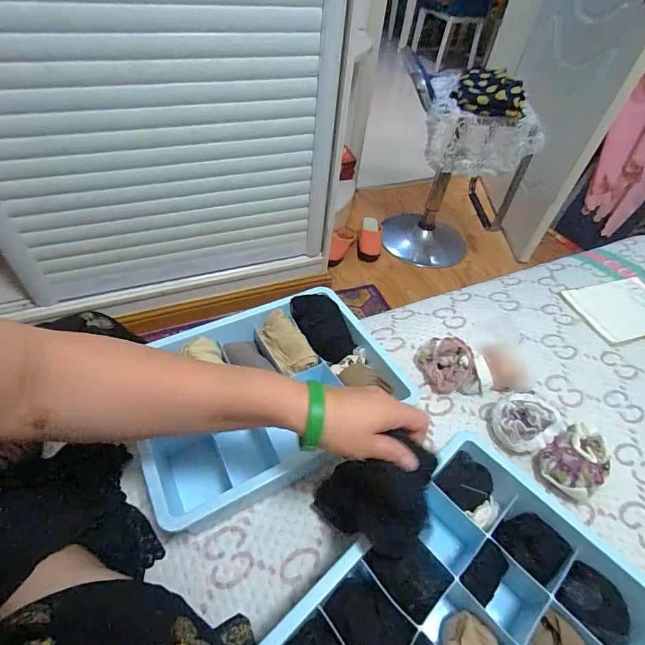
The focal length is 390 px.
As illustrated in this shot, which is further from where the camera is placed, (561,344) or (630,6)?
(630,6)

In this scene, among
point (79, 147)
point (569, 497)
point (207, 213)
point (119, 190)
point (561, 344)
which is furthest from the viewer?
point (207, 213)

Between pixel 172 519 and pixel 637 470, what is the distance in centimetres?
55.8

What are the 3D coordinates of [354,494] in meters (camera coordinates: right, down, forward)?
(0.034, 0.184, 0.411)

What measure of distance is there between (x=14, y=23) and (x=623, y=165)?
1737 millimetres

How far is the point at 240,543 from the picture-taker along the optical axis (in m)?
0.410

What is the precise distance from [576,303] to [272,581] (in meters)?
0.663

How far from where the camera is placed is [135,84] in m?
0.762

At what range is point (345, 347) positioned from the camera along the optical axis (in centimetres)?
52.7

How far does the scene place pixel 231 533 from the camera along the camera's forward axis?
41.6cm

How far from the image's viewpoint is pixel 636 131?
132.6cm

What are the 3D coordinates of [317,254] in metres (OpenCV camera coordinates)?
(-0.015, -0.215, 1.226)

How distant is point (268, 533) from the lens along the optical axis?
1.388 ft

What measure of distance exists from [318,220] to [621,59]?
0.999 m

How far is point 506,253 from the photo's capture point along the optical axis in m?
1.468

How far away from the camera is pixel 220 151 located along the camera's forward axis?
0.906 meters

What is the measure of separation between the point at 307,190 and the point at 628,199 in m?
1.207

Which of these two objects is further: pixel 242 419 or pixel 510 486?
pixel 510 486

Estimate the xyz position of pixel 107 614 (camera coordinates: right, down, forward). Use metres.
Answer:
(-0.171, 0.232, 0.304)

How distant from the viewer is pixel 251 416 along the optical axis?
315 mm

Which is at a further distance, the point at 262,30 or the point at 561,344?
the point at 262,30

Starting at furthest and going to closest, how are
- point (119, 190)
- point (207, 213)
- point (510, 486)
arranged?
point (207, 213), point (119, 190), point (510, 486)

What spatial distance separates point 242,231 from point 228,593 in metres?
0.887
